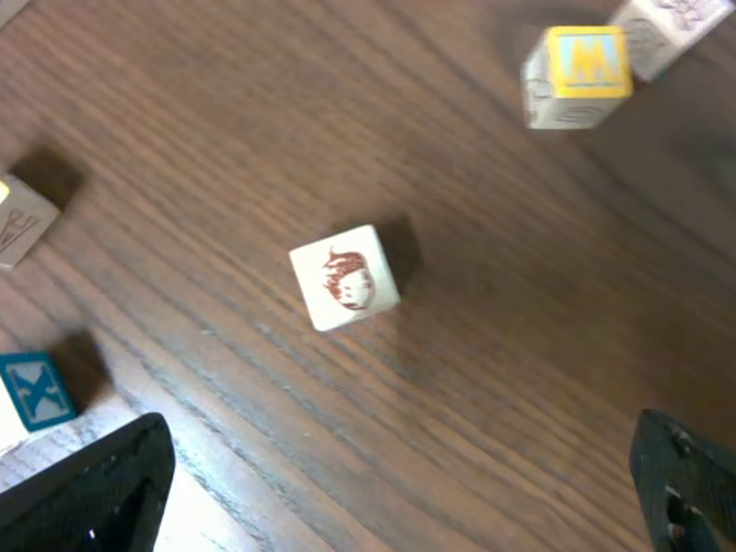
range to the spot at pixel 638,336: 0.204m
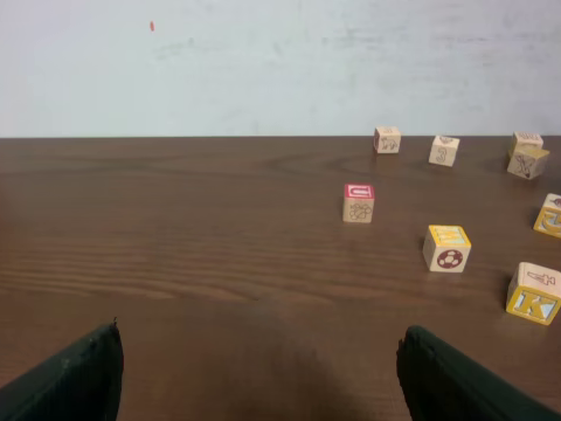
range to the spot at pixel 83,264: 0.360m
